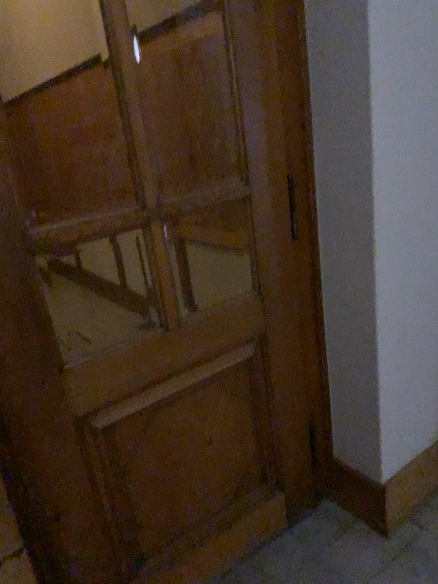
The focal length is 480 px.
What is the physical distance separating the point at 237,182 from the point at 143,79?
1.14 metres

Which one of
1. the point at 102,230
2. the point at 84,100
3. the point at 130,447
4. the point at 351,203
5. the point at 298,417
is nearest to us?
the point at 102,230

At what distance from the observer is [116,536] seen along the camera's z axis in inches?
60.2

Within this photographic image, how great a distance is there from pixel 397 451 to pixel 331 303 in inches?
26.5

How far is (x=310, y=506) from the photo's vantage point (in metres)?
2.10

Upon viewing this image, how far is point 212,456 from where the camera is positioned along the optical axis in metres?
1.70

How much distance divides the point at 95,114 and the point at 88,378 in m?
3.63

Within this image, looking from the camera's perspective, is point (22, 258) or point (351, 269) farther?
point (351, 269)

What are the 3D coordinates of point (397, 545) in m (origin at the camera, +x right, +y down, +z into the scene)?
(0.69, 1.01, 1.87)

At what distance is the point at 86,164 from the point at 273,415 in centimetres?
370

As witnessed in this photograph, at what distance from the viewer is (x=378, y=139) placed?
1.54 metres

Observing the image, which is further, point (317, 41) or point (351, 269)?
point (351, 269)

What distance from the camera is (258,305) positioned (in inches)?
66.3

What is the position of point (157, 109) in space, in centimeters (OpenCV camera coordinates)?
(-41, -119, 327)

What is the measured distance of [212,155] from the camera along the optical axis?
117 inches

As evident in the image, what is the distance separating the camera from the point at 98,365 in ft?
4.55

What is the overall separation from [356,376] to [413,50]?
1135mm

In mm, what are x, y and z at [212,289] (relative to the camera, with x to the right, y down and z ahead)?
(-42, 30, 3461)

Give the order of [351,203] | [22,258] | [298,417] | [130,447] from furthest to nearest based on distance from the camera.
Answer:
[298,417]
[351,203]
[130,447]
[22,258]

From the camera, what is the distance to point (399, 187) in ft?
5.30

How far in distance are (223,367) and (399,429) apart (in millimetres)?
801

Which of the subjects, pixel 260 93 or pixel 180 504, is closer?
pixel 260 93

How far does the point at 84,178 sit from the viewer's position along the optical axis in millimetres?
4902
